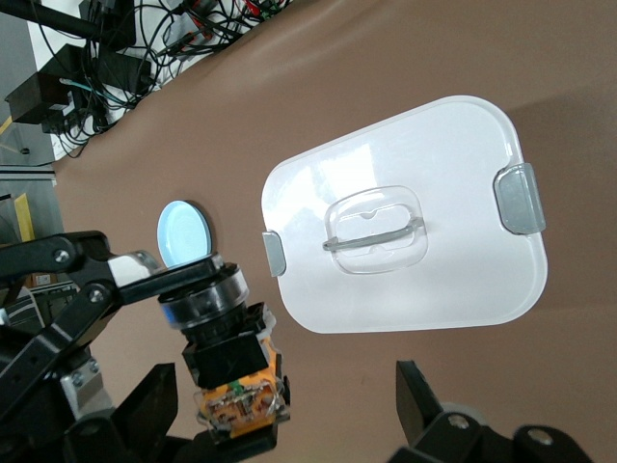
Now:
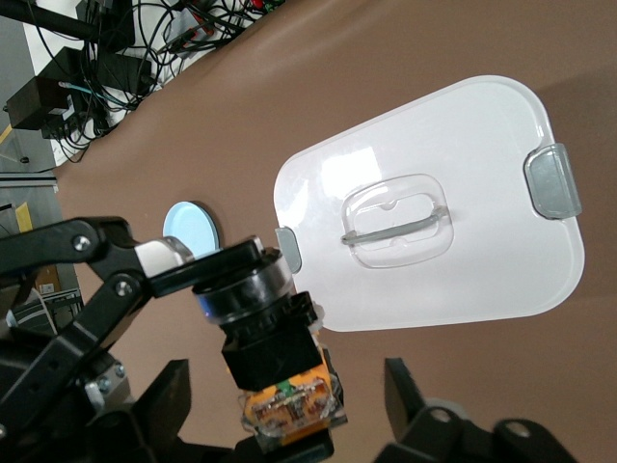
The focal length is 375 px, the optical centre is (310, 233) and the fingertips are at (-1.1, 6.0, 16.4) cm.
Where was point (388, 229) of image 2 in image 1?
[367, 237]
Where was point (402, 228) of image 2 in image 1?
[380, 236]
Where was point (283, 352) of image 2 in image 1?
[233, 356]
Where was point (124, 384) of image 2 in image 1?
[97, 378]
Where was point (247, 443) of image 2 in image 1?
[203, 435]
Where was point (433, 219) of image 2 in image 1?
[408, 229]
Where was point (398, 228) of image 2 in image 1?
[376, 236]
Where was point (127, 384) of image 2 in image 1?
[100, 379]
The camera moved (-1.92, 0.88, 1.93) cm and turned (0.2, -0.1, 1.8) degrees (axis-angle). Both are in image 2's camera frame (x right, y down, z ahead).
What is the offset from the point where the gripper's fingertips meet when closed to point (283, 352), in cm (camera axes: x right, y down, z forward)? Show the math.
Same point in image 1: (233, 356)
Lens distortion: small
Corrected for the turn = (233, 356) rotated by (-0.2, 0.1, -1.8) degrees = (238, 360)
Parallax in x = 238 - 283 = -45 px
Pixels from centre = 238 - 310 = -72 px
Depth = (focal length * move right - pixels from centre * move ahead) / parallax = (375 * (-1.92) - (-72) * 1.93) / (-45) = (-720 - (-138.96)) / (-45) = -581.04 / (-45) = 12.9 cm
Right of the camera = (x - centre x) * depth / focal length = (283 - 310) * 12.9 / 375 = -0.9 cm
Down from the camera = (y - centre y) * depth / focal length = (352 - 233) * 12.9 / 375 = 4.1 cm
Offset = (right, down, depth) - fingertips = (-0.9, 4.1, 12.9) - (-1.1, 6.0, 16.4) = (0.2, -1.9, -3.5) cm
Between the fingers? no
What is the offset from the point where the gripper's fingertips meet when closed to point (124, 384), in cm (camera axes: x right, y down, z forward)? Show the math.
Same point in image 1: (97, 378)
Lens distortion: small
Corrected for the turn = (97, 378) rotated by (-0.2, 0.1, -1.8) degrees = (102, 386)
Parallax in x = 102 - 124 = -22 px
Pixels from centre = 102 - 310 = -208 px
Depth = (focal length * move right - pixels from centre * move ahead) / parallax = (375 * (-1.92) - (-208) * 1.93) / (-22) = (-720 - (-401.44)) / (-22) = -318.56 / (-22) = 14.5 cm
Right of the camera = (x - centre x) * depth / focal length = (124 - 310) * 14.5 / 375 = -7.2 cm
Down from the camera = (y - centre y) * depth / focal length = (384 - 233) * 14.5 / 375 = 5.8 cm
Offset = (right, down, depth) - fingertips = (-7.2, 5.8, 14.5) - (-1.1, 6.0, 16.4) = (-6.1, -0.2, -1.9) cm
Between the fingers? no
